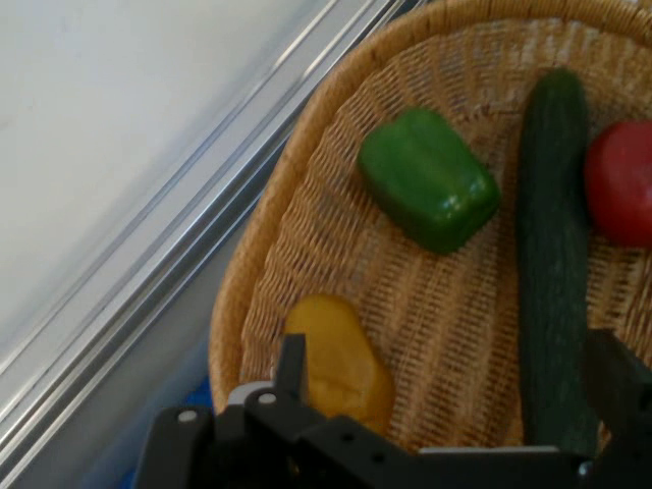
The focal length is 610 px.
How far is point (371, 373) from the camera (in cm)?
32.9
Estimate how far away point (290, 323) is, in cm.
35.1
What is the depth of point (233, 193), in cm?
50.4
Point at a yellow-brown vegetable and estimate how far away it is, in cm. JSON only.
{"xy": [341, 368], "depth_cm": 33.1}
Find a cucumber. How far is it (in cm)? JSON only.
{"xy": [550, 256], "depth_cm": 33.9}
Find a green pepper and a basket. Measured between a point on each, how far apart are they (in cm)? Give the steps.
Green pepper: pixel (428, 178), depth ~ 36.1 cm
Basket: pixel (295, 195), depth ~ 39.3 cm
Gap in the image plane ~ 7.9 cm
Depth gap = 39.3 - 36.1 = 3.2 cm
Total distance = sqrt(gap in the image plane**2 + depth gap**2) = sqrt(7.9**2 + 3.2**2) = 8.5 cm
